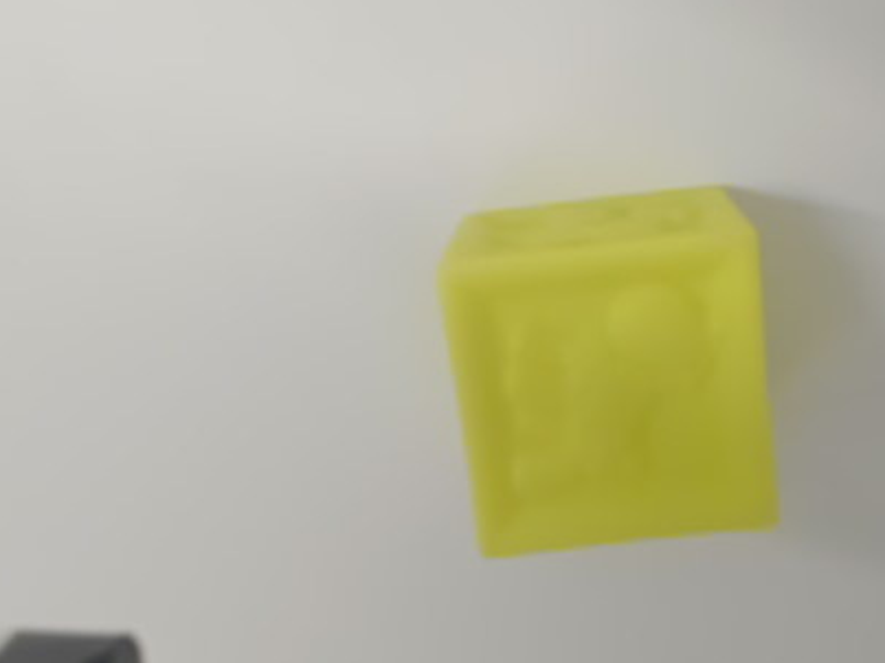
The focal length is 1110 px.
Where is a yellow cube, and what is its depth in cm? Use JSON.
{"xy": [605, 319], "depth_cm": 18.7}
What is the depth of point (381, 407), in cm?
24.4
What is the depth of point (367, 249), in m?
0.234
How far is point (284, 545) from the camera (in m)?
0.253
